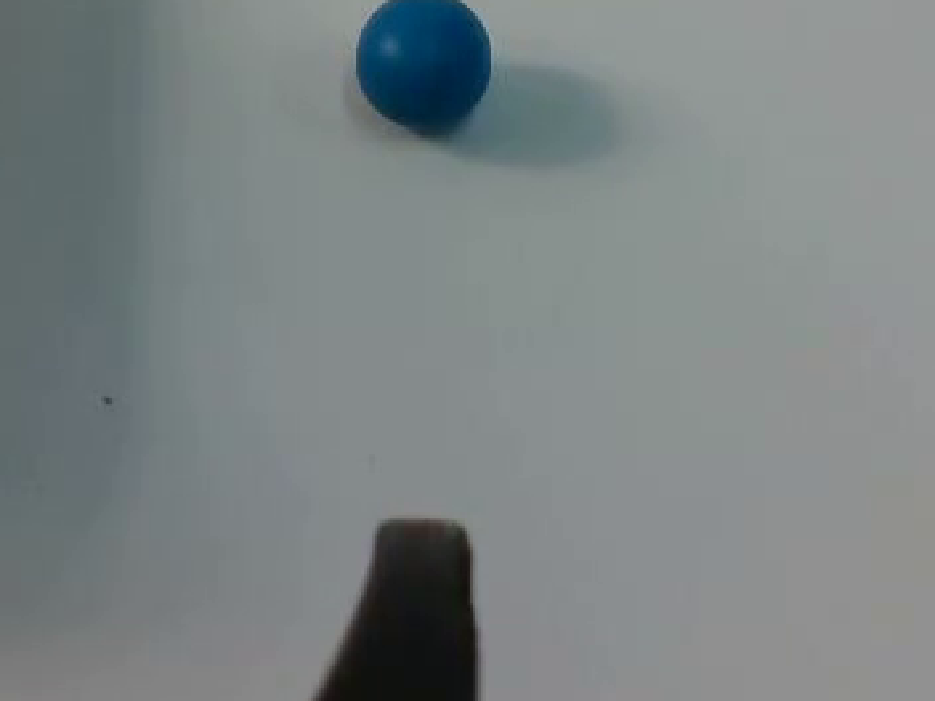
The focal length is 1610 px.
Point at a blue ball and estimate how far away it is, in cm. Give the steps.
Position in the image: (421, 59)
Endpoints: (363, 29), (484, 90)
Size in the image = √((484 - 363)² + (90 - 29)²) = 136 px
Real size ≈ 4.3 cm
Depth = focal length × real size / size in the image = 1610 × 4.3 / 136 = 50.9 cm
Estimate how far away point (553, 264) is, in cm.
49.4
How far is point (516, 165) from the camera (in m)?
0.518
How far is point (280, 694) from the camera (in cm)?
40.7
